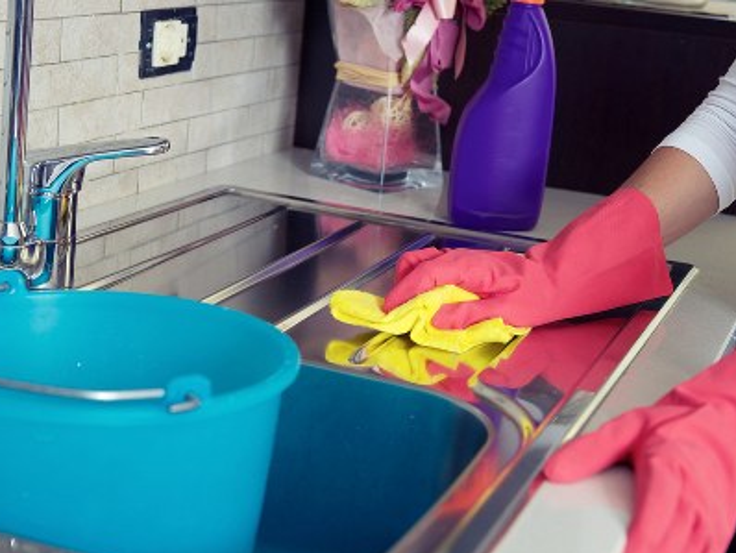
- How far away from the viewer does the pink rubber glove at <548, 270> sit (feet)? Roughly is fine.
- 6 ft
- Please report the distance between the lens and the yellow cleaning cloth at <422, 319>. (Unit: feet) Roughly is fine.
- 6 ft
